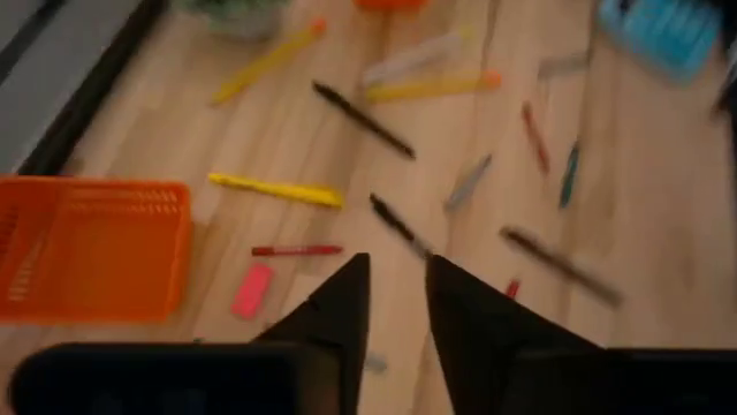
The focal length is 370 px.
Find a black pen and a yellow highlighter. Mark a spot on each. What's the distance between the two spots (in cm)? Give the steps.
Black pen: pixel (324, 90), depth ≈ 42.4 cm
Yellow highlighter: pixel (313, 195), depth ≈ 37.5 cm
Gap across the image ≈ 12.1 cm
Depth gap = 42.4 - 37.5 = 4.9 cm
Straight-line distance = √(gap across the image² + depth gap²) = √(12.1² + 4.9²) = 13.1 cm
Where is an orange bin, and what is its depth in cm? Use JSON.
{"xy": [96, 234], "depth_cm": 34.1}
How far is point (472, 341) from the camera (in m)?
0.07
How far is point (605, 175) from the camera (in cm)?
43.7
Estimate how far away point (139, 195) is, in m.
0.32
